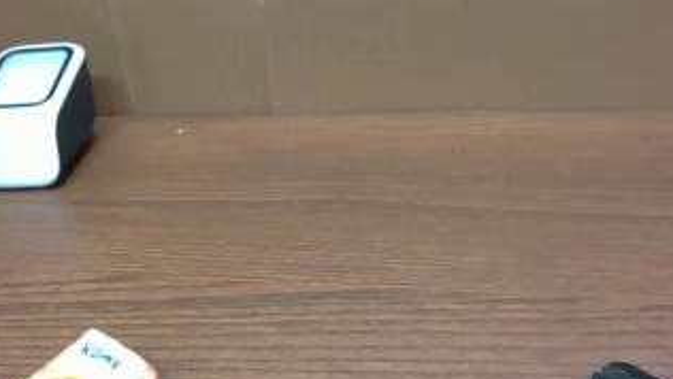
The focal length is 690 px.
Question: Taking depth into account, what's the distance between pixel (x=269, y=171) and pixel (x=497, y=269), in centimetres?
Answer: Somewhere around 20.4 centimetres.

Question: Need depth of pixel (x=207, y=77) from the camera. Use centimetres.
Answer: It's about 64.5 centimetres away.

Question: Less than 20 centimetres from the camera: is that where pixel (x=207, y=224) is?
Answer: No.

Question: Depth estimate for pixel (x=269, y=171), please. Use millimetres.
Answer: The camera is 551 millimetres from pixel (x=269, y=171).

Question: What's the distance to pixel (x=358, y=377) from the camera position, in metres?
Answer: It's 0.353 metres away.

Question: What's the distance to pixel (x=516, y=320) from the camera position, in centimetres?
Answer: Pixel (x=516, y=320) sits about 38.4 centimetres away.

